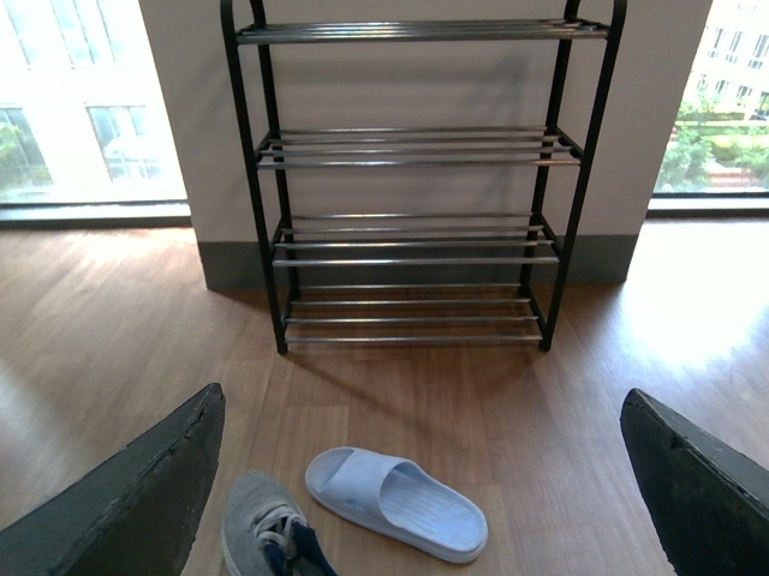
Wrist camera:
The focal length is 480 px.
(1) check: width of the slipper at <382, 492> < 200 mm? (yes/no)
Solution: yes
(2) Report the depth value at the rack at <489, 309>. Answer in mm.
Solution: ~1007 mm
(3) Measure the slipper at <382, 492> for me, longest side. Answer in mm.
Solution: ~241 mm
